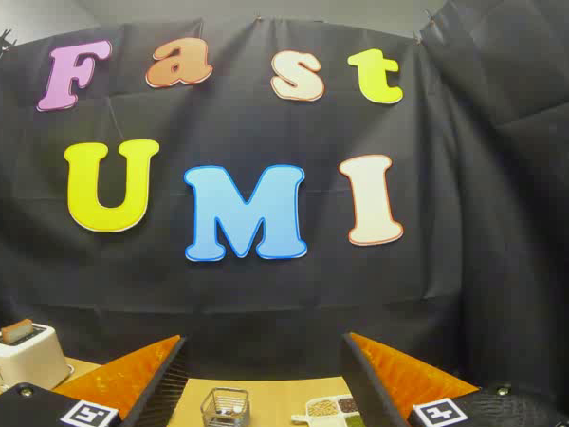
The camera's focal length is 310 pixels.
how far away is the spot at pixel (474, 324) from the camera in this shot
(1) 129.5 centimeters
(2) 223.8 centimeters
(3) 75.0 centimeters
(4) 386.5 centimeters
3
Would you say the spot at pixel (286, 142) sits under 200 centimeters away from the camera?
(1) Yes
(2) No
1
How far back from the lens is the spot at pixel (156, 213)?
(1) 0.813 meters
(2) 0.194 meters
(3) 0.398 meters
1
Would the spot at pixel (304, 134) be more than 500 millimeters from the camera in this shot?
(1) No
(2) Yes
2
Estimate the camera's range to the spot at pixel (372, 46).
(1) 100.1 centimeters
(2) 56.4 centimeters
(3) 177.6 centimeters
1
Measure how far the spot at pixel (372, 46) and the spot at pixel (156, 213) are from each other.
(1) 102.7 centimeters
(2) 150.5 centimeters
1
